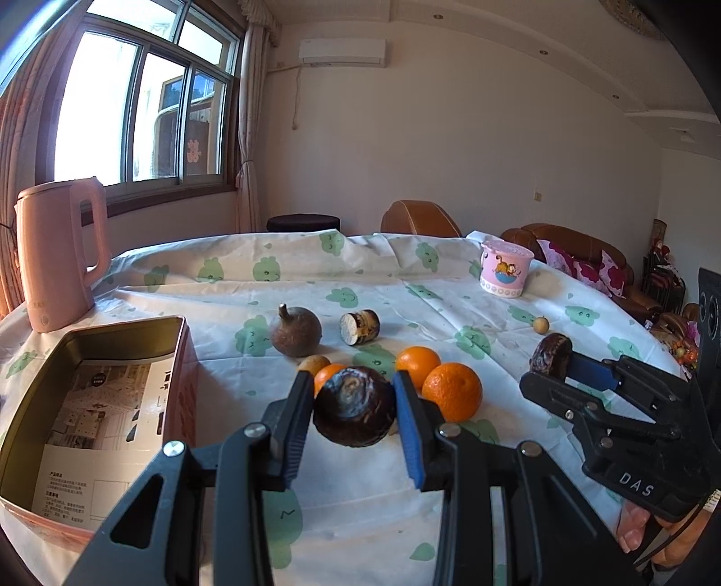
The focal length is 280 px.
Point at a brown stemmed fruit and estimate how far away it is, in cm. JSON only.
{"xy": [296, 332], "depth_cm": 23.6}
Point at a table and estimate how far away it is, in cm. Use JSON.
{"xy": [406, 289], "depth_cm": 42.6}
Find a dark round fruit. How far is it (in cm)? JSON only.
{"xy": [354, 413], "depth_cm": 10.5}
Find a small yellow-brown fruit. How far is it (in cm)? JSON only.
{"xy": [314, 362], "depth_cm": 21.5}
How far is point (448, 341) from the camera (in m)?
0.292
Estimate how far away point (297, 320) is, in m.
0.239
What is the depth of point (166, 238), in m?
1.323
